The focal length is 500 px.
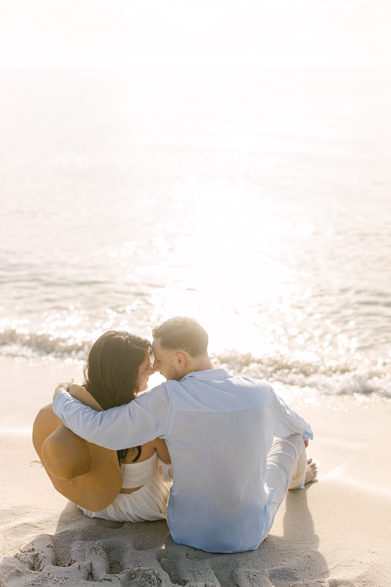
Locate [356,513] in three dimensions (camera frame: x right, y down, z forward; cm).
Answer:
(104, 142, 325)

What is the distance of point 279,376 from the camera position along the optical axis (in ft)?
18.4

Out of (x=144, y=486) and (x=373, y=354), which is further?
(x=373, y=354)

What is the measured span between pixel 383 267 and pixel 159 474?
7226 millimetres

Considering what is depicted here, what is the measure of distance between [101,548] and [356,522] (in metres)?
1.59

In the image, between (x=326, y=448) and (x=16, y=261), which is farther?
(x=16, y=261)

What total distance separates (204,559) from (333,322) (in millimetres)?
4812

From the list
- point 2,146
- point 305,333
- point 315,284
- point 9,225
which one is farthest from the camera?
point 2,146

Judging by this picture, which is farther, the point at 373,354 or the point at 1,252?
the point at 1,252

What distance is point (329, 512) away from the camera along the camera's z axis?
129 inches

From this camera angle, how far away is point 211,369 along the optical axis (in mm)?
2600

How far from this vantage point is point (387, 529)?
3.06 meters

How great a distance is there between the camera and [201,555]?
2.69m

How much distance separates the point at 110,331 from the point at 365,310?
551 cm

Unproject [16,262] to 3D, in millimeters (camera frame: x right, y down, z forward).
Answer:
(-3348, -585, 9422)

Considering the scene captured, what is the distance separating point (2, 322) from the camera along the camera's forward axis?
22.8 feet

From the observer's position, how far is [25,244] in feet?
34.2

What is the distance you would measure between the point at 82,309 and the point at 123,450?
16.4 ft

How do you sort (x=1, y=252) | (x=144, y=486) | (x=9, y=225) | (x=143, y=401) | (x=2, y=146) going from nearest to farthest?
(x=143, y=401) < (x=144, y=486) < (x=1, y=252) < (x=9, y=225) < (x=2, y=146)

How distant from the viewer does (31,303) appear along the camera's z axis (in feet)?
25.2

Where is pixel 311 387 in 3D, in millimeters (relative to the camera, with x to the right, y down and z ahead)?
(1233, 1003, 5355)

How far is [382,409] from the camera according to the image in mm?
4898

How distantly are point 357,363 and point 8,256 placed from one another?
22.6 ft
